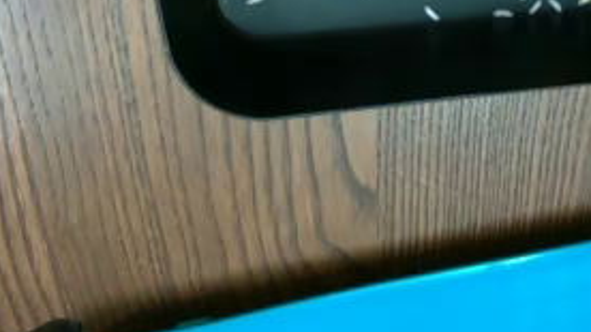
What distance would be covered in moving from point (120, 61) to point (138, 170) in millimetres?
41

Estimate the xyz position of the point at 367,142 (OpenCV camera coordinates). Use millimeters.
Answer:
(27, -9, 254)

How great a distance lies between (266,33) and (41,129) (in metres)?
0.082

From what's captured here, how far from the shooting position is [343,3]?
0.225 meters

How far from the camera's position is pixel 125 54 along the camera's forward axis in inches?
9.27

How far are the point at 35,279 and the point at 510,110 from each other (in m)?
0.186

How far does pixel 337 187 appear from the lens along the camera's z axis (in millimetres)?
264

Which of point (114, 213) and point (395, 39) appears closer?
point (395, 39)

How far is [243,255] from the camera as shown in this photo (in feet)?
0.912

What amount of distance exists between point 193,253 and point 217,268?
0.011 meters

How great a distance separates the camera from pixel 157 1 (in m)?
0.187

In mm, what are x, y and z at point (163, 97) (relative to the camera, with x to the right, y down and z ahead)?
(-43, -23, 244)

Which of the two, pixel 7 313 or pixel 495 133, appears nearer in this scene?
pixel 495 133

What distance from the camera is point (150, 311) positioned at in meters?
0.290

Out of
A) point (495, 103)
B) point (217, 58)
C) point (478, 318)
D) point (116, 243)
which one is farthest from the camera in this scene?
point (478, 318)

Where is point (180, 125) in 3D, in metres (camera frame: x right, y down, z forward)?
(-0.038, -0.014, 0.249)

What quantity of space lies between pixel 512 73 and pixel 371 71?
4.4 cm

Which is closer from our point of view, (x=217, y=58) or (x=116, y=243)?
(x=217, y=58)

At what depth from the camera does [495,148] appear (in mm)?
257

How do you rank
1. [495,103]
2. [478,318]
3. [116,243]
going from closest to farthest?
[495,103] < [116,243] < [478,318]

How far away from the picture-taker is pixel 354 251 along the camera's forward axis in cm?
27.9

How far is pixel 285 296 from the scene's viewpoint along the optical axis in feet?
0.949

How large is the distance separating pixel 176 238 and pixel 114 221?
0.022m
